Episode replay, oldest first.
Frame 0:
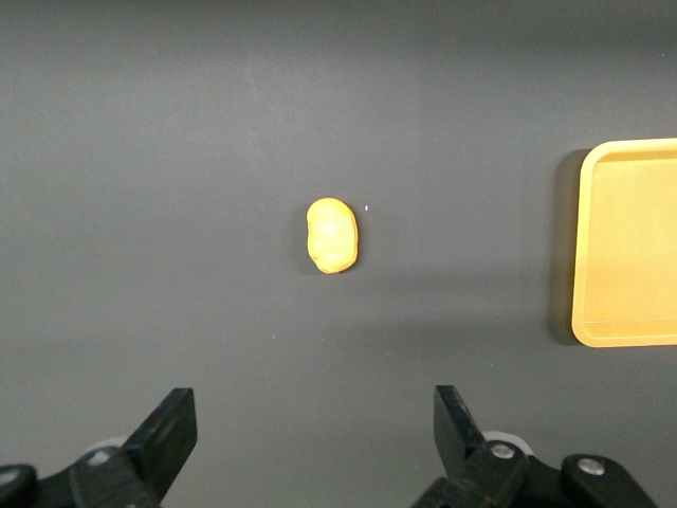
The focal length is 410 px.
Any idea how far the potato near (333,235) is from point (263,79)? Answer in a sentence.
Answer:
Between the potato near (333,235) and point (263,79), the distance is 215 mm.
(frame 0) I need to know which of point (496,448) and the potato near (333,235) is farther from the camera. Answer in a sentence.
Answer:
Between point (496,448) and the potato near (333,235), the object deeper in the scene is the potato near (333,235).
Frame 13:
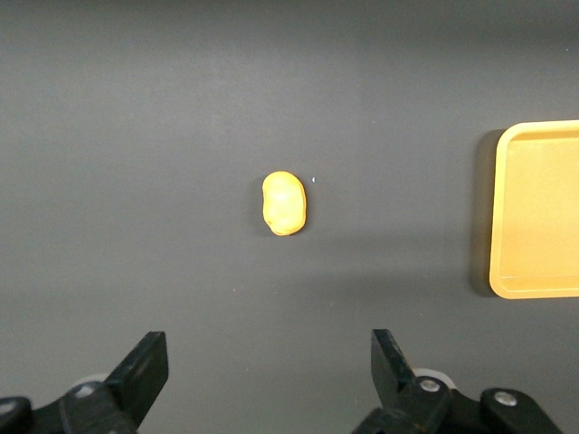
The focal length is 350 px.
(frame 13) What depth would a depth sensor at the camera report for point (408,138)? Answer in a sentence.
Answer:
Point (408,138) has a depth from the camera of 523 mm.
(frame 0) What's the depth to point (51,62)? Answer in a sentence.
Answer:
The z-distance from the camera to point (51,62) is 513 mm.
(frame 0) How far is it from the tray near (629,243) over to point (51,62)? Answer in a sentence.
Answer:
The 3D distance between the tray near (629,243) and point (51,62) comes to 779 mm.
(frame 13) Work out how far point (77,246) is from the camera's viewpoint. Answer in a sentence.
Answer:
The estimated depth of point (77,246) from the camera is 564 mm.
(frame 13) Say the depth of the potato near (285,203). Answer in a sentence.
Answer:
Seen from the camera, the potato near (285,203) lies at a depth of 496 mm.
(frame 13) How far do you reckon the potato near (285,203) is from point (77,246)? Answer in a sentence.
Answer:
A straight line from the potato near (285,203) to point (77,246) would be 352 mm long.
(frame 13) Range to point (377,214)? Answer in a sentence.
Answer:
The image puts point (377,214) at a depth of 545 mm.
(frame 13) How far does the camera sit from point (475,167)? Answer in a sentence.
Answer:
Seen from the camera, point (475,167) lies at a depth of 529 mm.
